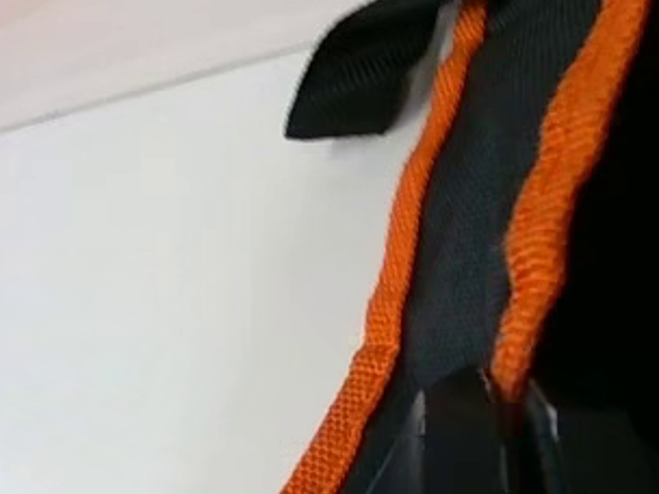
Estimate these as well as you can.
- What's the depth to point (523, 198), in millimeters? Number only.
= 110
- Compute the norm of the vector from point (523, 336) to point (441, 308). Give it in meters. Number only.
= 0.028
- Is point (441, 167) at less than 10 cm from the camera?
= no
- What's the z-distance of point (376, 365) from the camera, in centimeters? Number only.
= 13.5
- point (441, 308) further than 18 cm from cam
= no
